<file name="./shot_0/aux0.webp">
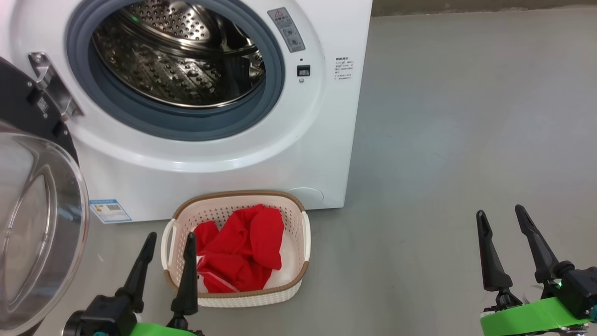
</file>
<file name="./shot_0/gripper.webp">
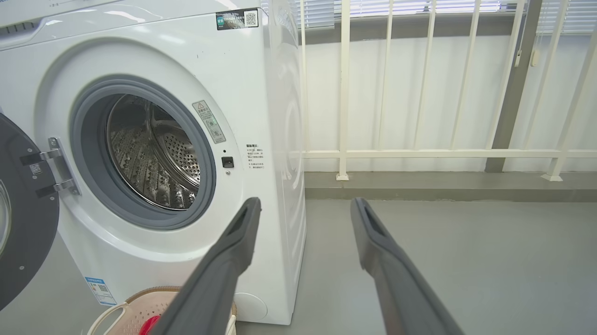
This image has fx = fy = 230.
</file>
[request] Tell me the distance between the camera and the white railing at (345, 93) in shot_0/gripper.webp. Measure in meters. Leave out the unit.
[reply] 1.074
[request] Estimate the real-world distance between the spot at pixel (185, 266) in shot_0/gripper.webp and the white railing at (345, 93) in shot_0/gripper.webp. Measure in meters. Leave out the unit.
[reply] 0.934
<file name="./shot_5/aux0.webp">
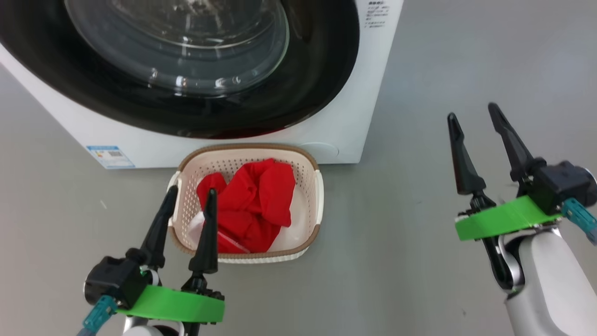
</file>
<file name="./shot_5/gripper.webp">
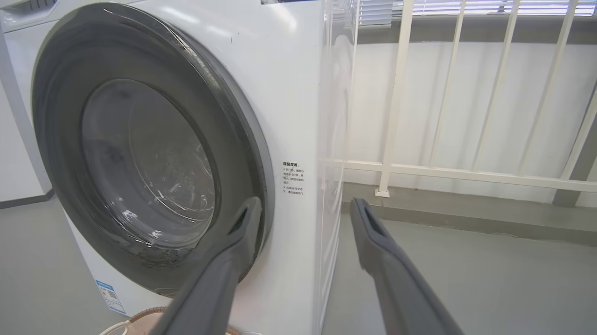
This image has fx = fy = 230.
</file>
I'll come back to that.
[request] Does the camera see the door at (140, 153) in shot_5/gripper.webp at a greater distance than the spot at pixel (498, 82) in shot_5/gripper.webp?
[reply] no
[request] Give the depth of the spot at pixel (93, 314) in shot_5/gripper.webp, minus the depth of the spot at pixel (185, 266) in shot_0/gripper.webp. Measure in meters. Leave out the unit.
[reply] 0.094
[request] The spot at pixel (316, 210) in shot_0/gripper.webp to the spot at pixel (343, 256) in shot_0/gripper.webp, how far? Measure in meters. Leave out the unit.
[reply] 0.328
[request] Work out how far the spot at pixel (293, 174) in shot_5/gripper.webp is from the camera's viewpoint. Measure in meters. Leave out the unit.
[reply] 0.309
